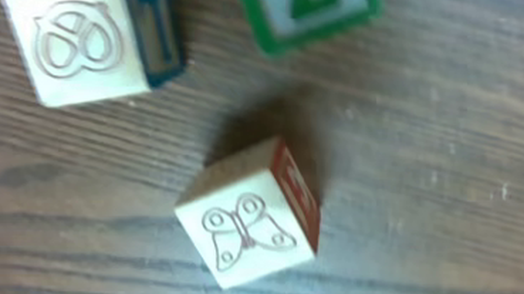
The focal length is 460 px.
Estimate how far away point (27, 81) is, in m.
0.148
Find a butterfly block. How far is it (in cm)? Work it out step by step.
Position in the image: (246, 210)
Edge pixels: (196, 245), (307, 189)
Span in the image = √((307 - 196)² + (245 - 189)²) = 124 px
Physical span ≈ 3.6 cm
Distance from the camera = focal length × physical span / span in the image = 460 × 3.6 / 124 = 13.4 cm
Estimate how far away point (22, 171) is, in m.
0.161
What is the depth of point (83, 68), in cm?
11.2
